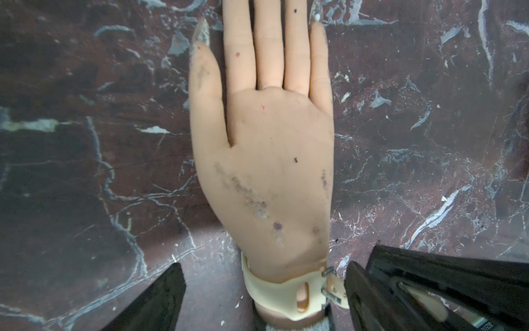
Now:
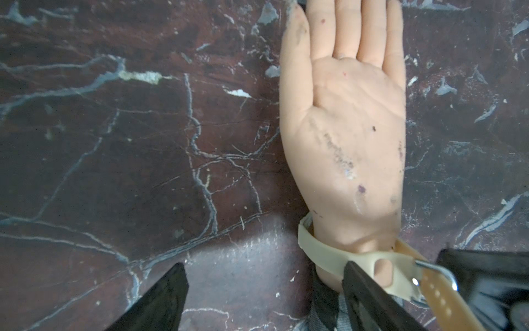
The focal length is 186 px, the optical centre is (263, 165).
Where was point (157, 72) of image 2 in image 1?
[52, 119]
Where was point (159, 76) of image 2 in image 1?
[55, 123]
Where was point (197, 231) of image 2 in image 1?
[124, 276]
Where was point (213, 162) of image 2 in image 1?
[133, 205]
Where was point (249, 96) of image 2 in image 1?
[167, 132]
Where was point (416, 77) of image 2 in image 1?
[348, 93]
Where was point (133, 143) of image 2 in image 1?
[32, 198]
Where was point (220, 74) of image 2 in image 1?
[129, 113]
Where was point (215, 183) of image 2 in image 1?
[139, 225]
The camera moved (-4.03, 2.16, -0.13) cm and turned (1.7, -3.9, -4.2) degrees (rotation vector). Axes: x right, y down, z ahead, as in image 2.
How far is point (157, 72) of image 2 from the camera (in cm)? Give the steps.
In image 1: (52, 119)
Lens distortion: small, but non-square pixels can throw off triangulation
Depth by eye ≈ 10.4 cm
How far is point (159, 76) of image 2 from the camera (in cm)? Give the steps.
In image 1: (55, 123)
Lens distortion: small, but non-square pixels can throw off triangulation
Depth by eye ≈ 10.4 cm
